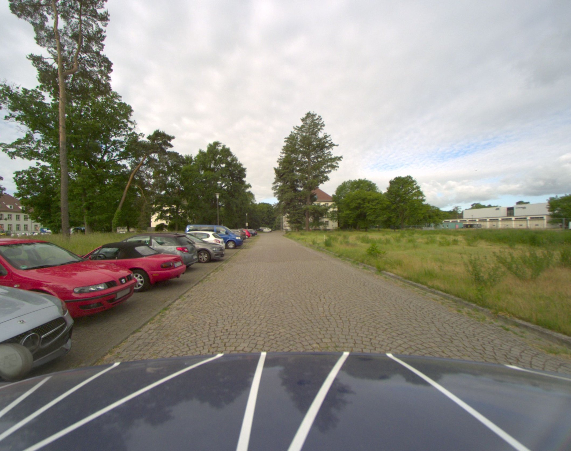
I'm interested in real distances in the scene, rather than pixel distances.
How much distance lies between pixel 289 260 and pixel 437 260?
21.7 feet

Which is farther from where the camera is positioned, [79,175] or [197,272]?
[79,175]

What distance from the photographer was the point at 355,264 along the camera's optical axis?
441 inches

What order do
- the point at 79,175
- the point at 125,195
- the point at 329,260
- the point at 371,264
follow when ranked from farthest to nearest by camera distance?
the point at 125,195 > the point at 79,175 > the point at 329,260 > the point at 371,264

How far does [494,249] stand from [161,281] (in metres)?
18.7

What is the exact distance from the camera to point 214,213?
65.3 m

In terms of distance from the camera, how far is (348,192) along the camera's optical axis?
80182 mm

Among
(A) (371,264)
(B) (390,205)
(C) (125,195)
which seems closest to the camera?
(A) (371,264)

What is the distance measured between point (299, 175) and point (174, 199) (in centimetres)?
2923

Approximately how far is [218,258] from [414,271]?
8126mm

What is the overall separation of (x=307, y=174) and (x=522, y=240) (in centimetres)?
4448

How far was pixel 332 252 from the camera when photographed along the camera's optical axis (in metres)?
15.6

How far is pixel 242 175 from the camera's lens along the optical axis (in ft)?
227

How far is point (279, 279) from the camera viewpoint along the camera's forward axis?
7.95 metres

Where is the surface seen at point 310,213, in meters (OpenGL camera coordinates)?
(5.52, 2.85, -58.85)

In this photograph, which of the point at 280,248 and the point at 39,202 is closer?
the point at 280,248

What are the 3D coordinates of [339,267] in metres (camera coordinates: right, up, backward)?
(2.21, -1.80, -10.52)

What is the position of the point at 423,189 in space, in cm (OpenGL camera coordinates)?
(2669, 706, -5077)

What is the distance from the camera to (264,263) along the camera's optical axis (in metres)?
11.4

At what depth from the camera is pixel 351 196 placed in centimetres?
6654

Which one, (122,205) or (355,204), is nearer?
(122,205)

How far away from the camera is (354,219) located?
67.0 meters

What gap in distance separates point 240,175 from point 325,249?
200 feet
